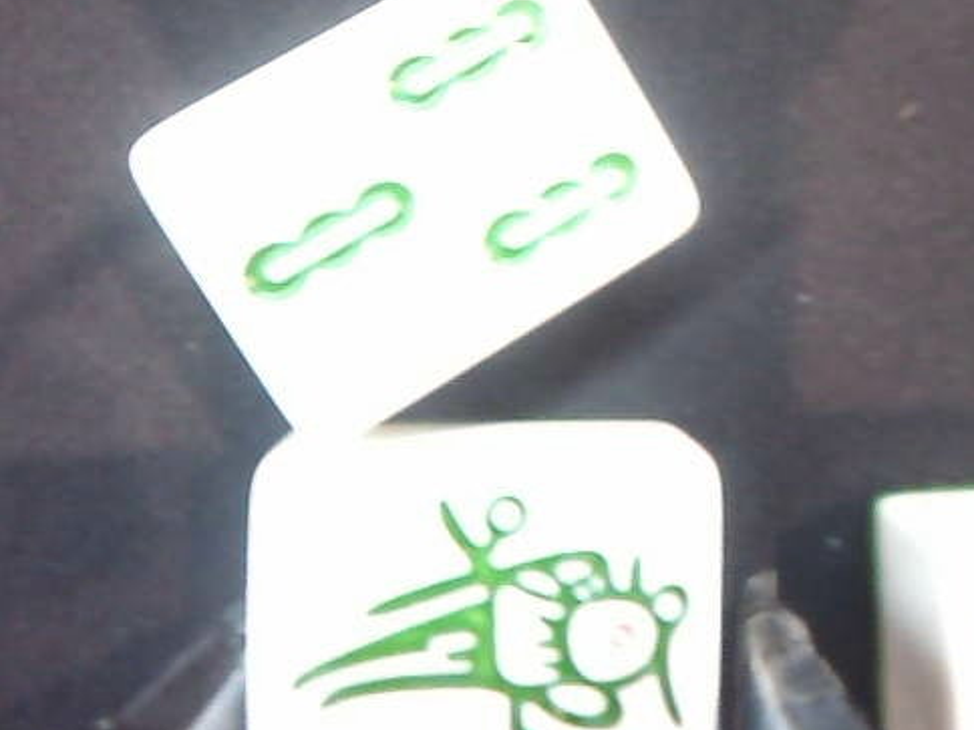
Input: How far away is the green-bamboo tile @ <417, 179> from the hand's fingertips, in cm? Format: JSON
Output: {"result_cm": 5}
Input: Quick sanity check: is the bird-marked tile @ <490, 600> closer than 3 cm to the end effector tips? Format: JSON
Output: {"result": true}
